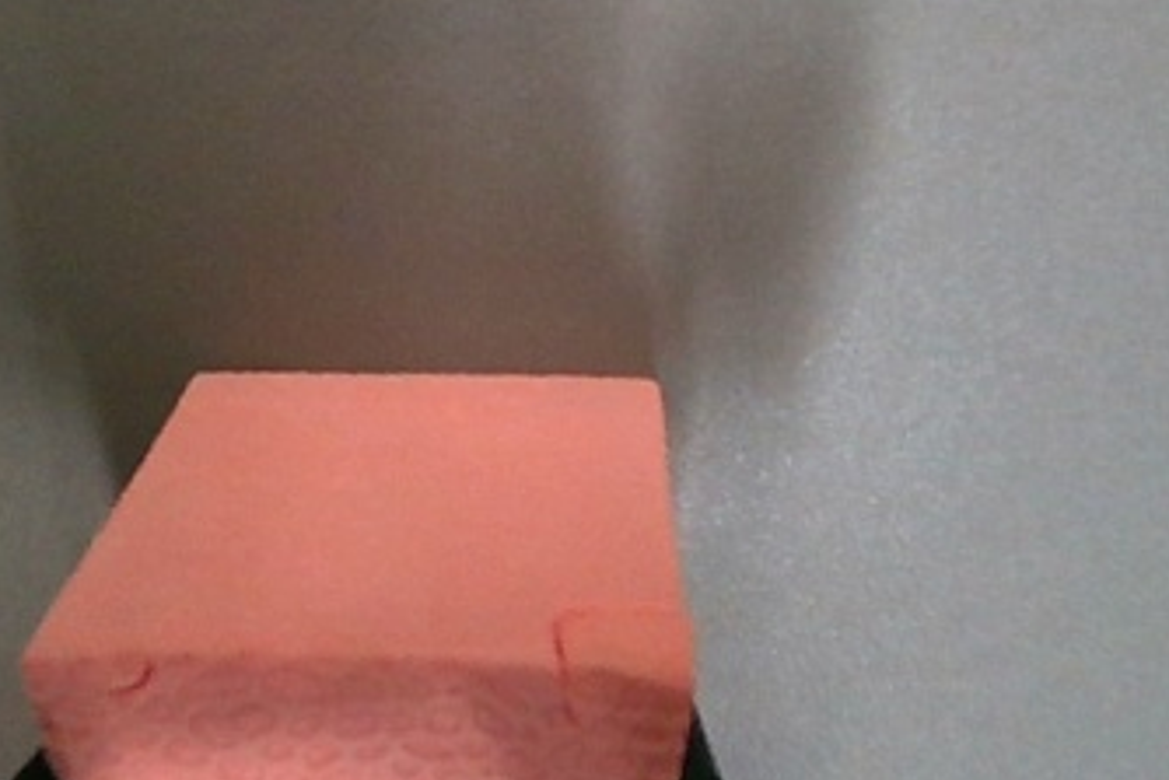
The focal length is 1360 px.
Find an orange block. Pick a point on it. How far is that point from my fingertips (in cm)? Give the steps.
Where the fingertips would meet: pixel (395, 768), depth ≈ 16.4 cm
Orange block: pixel (365, 662), depth ≈ 12.0 cm
Forward = object depth − fingertip depth = 12.0 − 16.4 = -4.4 cm
Right of the fingertips ≈ 0.0 cm
Down from the fingertips ≈ -2.6 cm
Distance = √(forward² + right² + down²) = √((-4.4)² + 0.0² + (-2.6)²) = 5.1 cm
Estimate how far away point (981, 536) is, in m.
0.175
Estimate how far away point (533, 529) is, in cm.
13.9
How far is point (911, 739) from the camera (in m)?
0.186
